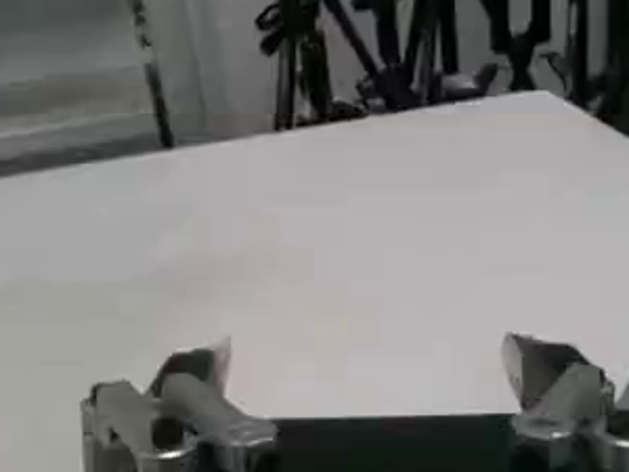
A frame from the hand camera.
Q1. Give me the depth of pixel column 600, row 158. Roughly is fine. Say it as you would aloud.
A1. Fifty-six centimetres.

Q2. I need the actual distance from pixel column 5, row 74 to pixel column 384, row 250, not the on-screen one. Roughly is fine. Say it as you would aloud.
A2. One hundred twenty-seven centimetres.

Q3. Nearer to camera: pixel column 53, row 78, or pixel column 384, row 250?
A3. Pixel column 384, row 250.

